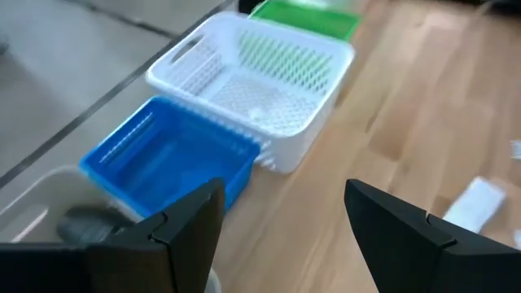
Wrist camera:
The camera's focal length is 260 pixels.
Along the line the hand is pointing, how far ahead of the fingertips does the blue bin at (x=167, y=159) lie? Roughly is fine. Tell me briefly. Looks like 8 inches.
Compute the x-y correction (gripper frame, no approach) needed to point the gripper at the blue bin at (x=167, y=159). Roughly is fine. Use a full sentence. Move the gripper 5 inches to the left and 3 inches down.
